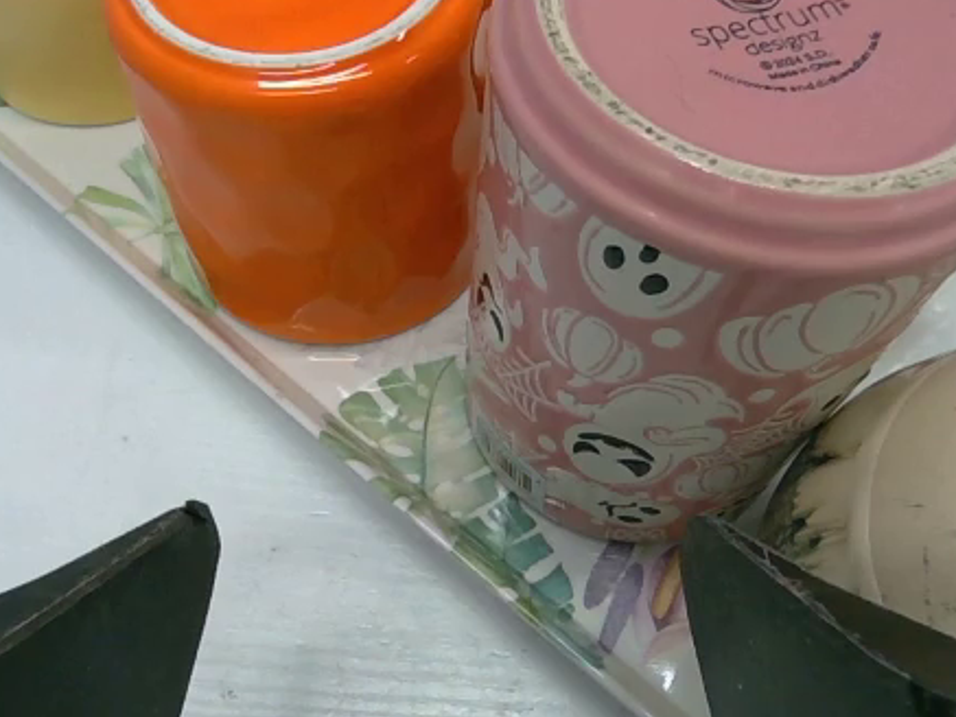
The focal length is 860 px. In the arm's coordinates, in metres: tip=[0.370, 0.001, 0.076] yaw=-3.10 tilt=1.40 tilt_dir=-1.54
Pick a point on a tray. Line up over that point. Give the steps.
Tray: at (434, 433)
Going straight down, the gripper lands at: (439, 634)
Offset right in the image ≈ -0.004 m
Offset up in the image ≈ 0.051 m
Image right, in the arm's axes = (cos(yaw), sin(yaw)) = (cos(-3.10), sin(-3.10)) = (-0.999, -0.042)
Image up, in the arm's axes = (-sin(yaw), cos(yaw)) = (0.042, -0.999)
Move = offset right × image right + offset up × image up = -0.004 × (-0.999, -0.042) + 0.051 × (0.042, -0.999) = (0.006, -0.051) m
New position = tip + move = (0.370, 0.001) + (0.006, -0.051) = (0.376, -0.050) m
Length of the move = √(0.006² + (-0.051)²) = 0.051 m
Lined up to begin with (within 0.02 m)? 0.051 ≥ 0.02, so no
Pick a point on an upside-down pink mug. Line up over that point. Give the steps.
Upside-down pink mug: at (740, 226)
Going straight down, the gripper lands at: (439, 634)
Offset right in the image ≈ 0.038 m
Offset up in the image ≈ 0.021 m
Image right, in the arm's axes = (cos(yaw), sin(yaw)) = (cos(-3.10), sin(-3.10)) = (-0.999, -0.042)
Image up, in the arm's axes = (-sin(yaw), cos(yaw)) = (0.042, -0.999)
Move = offset right × image right + offset up × image up = 0.038 × (-0.999, -0.042) + 0.021 × (0.042, -0.999) = (-0.037, -0.023) m
New position = tip + move = (0.370, 0.001) + (-0.037, -0.023) = (0.333, -0.022) m
Length of the move = √((-0.037)² + (-0.023)²) = 0.044 m
Lined up to begin with (within 0.02 m)? 0.044 ≥ 0.02, so no
